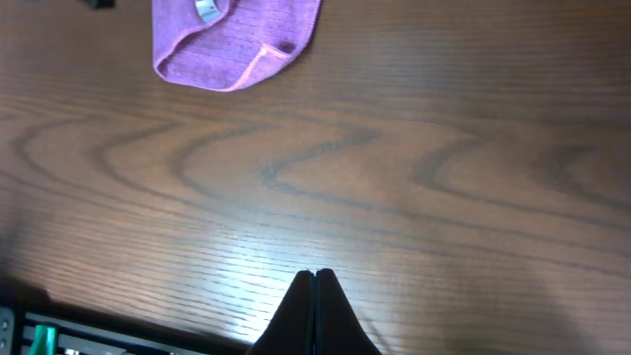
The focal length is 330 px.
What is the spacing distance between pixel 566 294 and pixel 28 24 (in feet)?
1.968

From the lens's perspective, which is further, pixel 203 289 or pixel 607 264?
pixel 203 289

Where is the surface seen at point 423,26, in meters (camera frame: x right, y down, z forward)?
(0.092, -0.129, 0.276)

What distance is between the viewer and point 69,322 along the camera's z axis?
0.316m

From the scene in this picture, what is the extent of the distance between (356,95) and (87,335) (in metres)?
0.344

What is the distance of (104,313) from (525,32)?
470mm

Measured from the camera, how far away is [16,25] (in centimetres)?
37.4

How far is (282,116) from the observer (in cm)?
29.9

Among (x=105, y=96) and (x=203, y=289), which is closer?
(x=203, y=289)

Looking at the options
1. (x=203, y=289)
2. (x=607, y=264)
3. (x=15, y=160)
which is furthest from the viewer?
(x=15, y=160)

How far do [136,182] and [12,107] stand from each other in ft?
0.636

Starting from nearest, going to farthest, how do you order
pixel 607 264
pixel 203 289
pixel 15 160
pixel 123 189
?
pixel 607 264 < pixel 203 289 < pixel 123 189 < pixel 15 160

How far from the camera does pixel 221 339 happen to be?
0.993 feet

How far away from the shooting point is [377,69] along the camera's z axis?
0.282 metres

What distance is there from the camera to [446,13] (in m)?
0.272

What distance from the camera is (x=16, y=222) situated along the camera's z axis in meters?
0.362

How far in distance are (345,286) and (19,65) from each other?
1.450 feet

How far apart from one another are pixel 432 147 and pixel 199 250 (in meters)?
0.233

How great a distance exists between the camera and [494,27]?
0.864 ft

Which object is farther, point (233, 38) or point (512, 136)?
point (233, 38)

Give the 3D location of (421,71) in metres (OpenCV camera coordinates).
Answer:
(0.089, -0.090, 0.274)

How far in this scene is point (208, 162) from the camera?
313 millimetres

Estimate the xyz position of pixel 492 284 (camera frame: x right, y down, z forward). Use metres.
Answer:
(0.139, 0.084, 0.256)
